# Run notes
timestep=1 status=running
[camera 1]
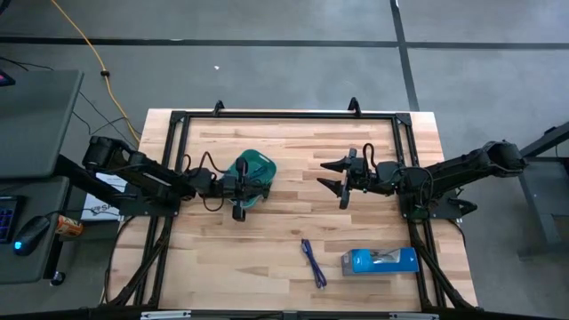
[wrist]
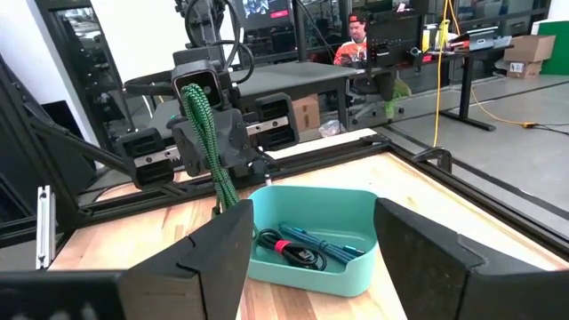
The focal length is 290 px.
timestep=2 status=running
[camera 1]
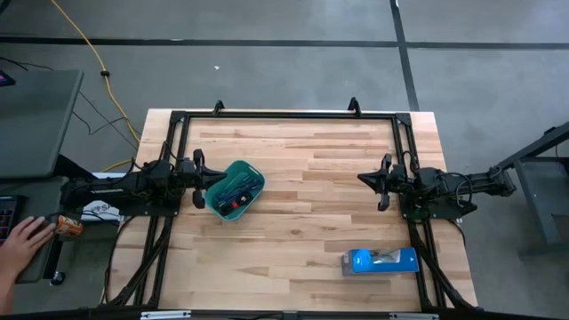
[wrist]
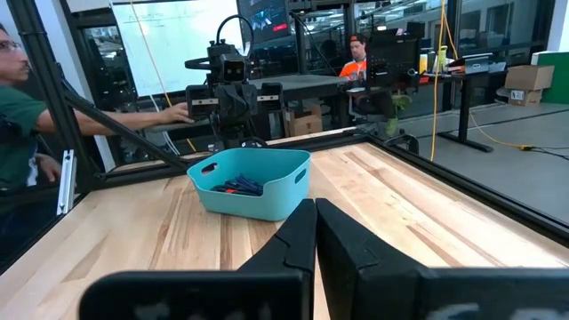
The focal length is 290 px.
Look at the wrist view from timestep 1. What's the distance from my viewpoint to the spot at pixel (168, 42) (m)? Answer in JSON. {"value_m": 2.66}
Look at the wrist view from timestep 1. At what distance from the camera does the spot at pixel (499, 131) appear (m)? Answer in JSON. {"value_m": 2.69}
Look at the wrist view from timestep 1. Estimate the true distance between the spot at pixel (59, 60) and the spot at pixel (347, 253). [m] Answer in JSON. {"value_m": 3.42}
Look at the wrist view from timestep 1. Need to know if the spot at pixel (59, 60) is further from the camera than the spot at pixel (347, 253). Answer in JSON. {"value": true}
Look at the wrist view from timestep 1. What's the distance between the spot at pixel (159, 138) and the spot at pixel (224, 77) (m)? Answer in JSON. {"value_m": 0.10}
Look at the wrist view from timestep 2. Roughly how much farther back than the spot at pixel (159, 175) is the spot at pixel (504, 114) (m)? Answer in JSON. {"value_m": 3.21}
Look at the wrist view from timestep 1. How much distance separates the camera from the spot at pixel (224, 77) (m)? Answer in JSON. {"value_m": 0.32}
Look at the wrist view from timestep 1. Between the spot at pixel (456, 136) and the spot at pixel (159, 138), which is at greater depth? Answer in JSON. {"value": "spot at pixel (456, 136)"}
